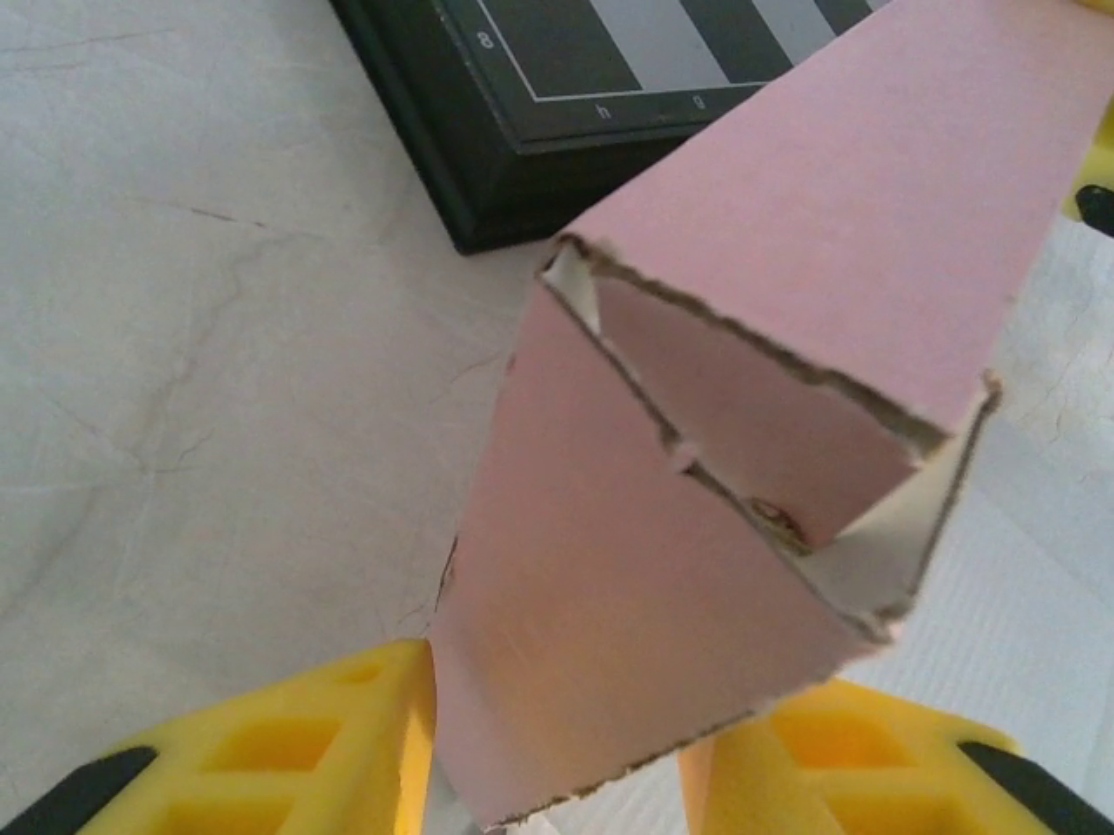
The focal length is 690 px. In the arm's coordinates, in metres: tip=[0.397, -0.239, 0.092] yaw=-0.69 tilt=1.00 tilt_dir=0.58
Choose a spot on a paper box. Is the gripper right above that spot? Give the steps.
Paper box: at (749, 395)
Going straight down, the gripper lands at: (552, 678)
Offset right in the image ~ -0.012 m, ignoring height (the point only appears right of the landing spot because of the viewpoint)
Offset up in the image ~ 0.012 m
Image right, in the arm's axes = (cos(yaw), sin(yaw)) = (cos(-0.69), sin(-0.69)) = (0.771, -0.637)
Image up, in the arm's axes = (-sin(yaw), cos(yaw)) = (0.637, 0.771)
Move = offset right * image right + offset up * image up = -0.012 * (0.771, -0.637) + 0.012 * (0.637, 0.771) = (-0.002, 0.017) m
New position = tip + move = (0.397, -0.239) + (-0.002, 0.017) = (0.395, -0.222) m
Distance to move = sqrt((-0.002)**2 + 0.017**2) = 0.017 m
Lined up (within 0.02 m)? 0.017 < 0.02, so yes
